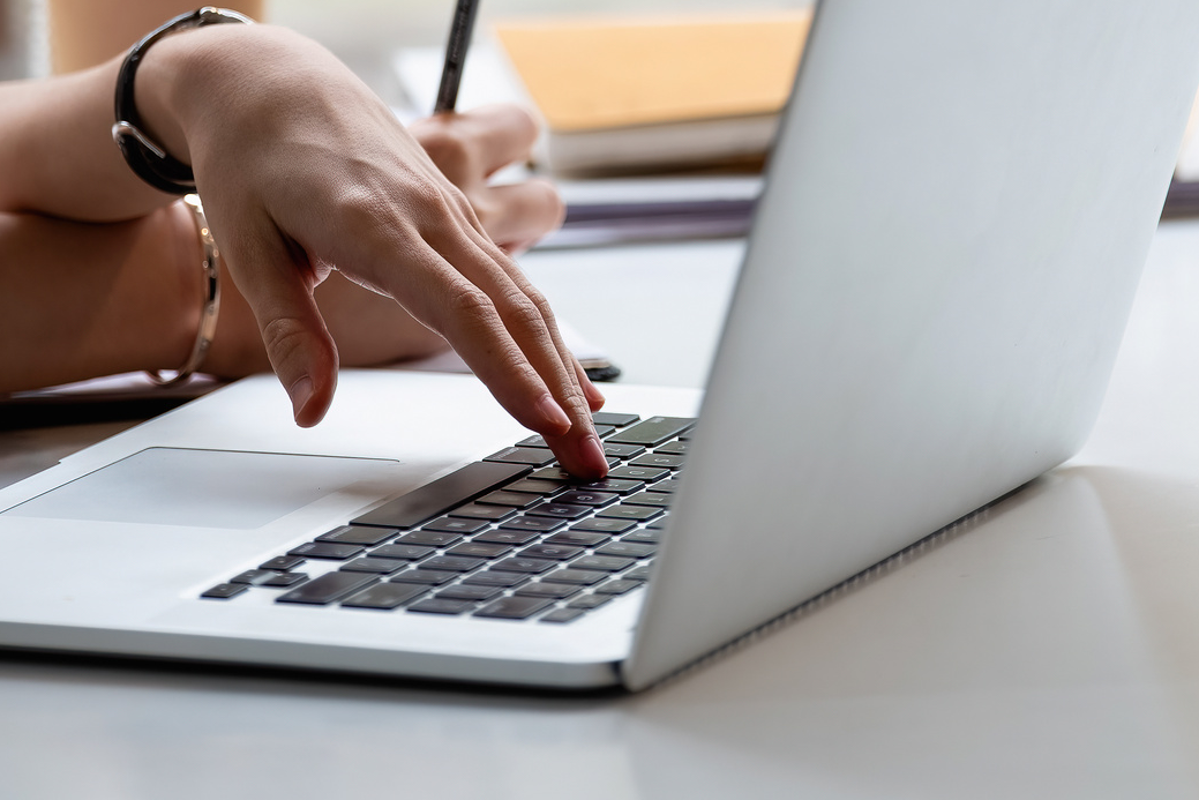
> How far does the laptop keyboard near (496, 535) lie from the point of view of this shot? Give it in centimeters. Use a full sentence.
Along the camera's viewing axis, the laptop keyboard near (496, 535) is 91.4 cm out.
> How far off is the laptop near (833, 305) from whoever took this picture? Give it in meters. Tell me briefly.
The laptop near (833, 305) is at a depth of 0.841 m.
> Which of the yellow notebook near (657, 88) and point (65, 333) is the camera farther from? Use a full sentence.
Out of the yellow notebook near (657, 88) and point (65, 333), the one further from the camera is the yellow notebook near (657, 88).
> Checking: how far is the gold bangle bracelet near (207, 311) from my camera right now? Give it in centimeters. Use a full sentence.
The range from the camera to the gold bangle bracelet near (207, 311) is 111.1 cm.
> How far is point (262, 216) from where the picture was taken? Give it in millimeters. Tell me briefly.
Along the camera's viewing axis, point (262, 216) is 998 mm out.
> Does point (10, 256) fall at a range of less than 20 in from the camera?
no
